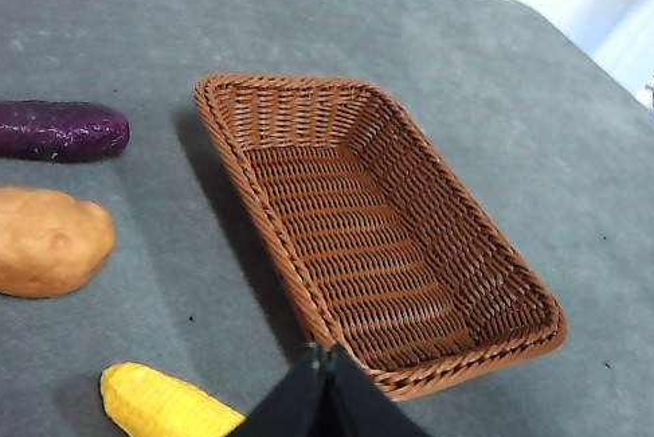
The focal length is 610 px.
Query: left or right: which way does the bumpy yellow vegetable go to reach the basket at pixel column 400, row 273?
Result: Right.
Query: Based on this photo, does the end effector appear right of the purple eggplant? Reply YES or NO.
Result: YES.
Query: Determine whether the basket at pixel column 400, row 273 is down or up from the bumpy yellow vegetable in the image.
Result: Up.
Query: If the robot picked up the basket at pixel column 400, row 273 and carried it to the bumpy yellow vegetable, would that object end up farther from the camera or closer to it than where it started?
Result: Closer.
